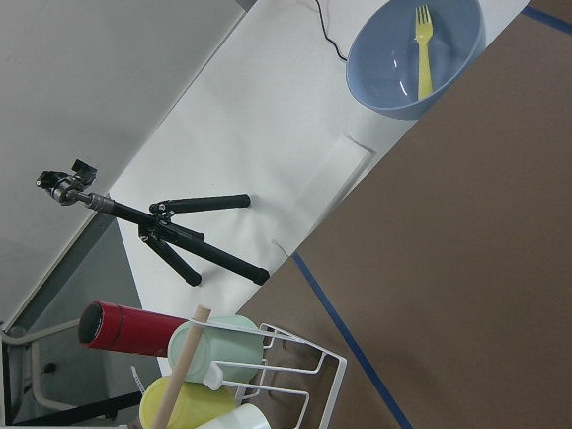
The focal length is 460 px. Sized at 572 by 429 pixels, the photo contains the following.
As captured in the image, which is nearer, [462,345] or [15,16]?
[462,345]

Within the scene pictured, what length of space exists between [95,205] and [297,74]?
18.10 inches

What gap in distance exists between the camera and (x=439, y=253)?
48.3 centimetres

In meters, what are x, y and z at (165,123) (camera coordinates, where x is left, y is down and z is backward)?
(0.301, -0.229, -1.154)

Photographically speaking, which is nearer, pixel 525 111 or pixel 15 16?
pixel 525 111

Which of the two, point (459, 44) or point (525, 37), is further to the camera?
point (459, 44)

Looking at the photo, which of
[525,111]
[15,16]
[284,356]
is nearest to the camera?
[525,111]

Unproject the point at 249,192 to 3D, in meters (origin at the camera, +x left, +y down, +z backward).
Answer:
(0.068, -0.042, -0.863)

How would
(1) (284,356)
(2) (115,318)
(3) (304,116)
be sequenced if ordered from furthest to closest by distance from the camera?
(3) (304,116), (2) (115,318), (1) (284,356)

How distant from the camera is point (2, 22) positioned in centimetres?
187.7

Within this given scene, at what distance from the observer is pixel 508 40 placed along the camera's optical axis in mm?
510

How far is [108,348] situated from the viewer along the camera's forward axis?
63.5 cm

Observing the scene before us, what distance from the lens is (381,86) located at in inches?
26.56

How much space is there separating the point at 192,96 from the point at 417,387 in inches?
34.70

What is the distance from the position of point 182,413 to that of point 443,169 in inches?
14.55

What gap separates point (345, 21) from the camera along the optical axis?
85.2 centimetres

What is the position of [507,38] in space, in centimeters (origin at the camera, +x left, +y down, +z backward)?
(-25.0, -20.0, -51.1)

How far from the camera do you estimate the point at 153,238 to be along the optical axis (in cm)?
72.0

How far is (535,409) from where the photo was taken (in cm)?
38.5

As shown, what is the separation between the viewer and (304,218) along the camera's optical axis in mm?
750

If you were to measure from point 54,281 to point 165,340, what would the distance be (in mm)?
2315

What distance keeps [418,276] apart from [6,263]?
2648 mm

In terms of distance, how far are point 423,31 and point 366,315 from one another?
420mm
